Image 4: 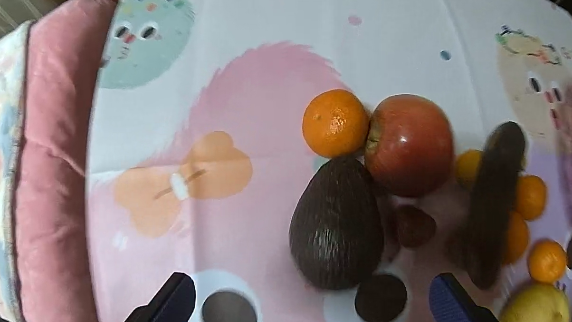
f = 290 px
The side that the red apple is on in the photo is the right.
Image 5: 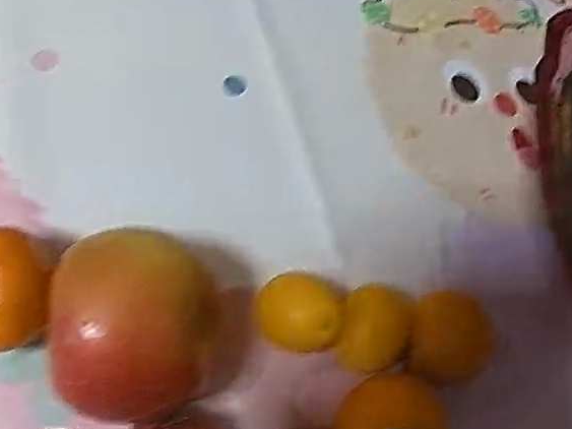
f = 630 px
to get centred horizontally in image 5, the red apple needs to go right.
